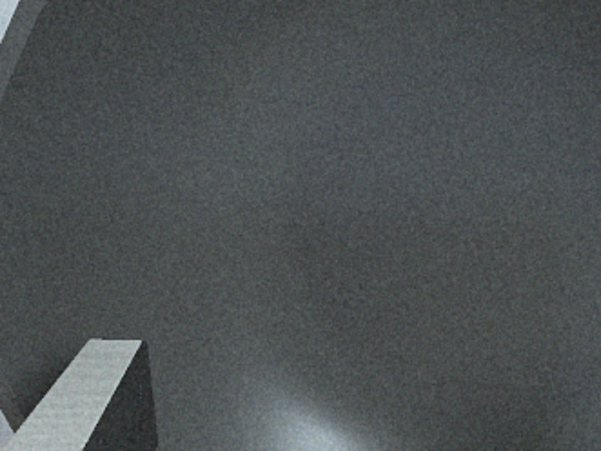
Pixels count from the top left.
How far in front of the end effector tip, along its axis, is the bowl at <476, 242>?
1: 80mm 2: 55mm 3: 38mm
3: 38mm
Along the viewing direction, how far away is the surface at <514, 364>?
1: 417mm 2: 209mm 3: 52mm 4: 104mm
2: 209mm
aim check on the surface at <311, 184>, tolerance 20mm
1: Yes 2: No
2: No
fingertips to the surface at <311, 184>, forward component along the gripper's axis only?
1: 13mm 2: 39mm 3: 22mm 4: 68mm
2: 39mm
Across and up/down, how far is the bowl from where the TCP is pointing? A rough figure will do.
right 8mm and up 11mm
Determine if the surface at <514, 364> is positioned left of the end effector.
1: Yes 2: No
2: No
